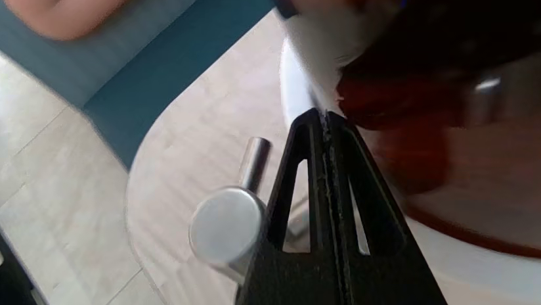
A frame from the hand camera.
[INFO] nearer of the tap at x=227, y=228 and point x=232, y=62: tap at x=227, y=228
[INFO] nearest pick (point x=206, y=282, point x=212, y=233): point x=212, y=233
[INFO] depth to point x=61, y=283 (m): 1.52
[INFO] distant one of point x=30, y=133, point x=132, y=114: point x=30, y=133
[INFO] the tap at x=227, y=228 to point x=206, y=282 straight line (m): 0.31
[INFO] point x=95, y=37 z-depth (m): 1.06
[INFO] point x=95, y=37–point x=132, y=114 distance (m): 0.23
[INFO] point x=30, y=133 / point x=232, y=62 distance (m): 1.83
